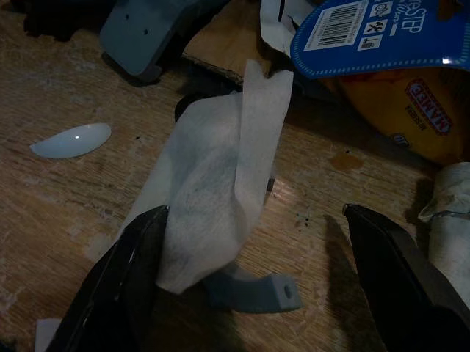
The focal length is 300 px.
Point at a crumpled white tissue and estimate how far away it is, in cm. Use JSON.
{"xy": [221, 182], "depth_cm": 9.1}
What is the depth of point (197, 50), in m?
0.172
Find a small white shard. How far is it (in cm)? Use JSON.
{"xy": [70, 141], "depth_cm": 16.6}
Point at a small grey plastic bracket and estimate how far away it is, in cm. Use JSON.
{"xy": [253, 294], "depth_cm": 11.3}
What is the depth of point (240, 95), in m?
0.112
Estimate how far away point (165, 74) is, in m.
0.215
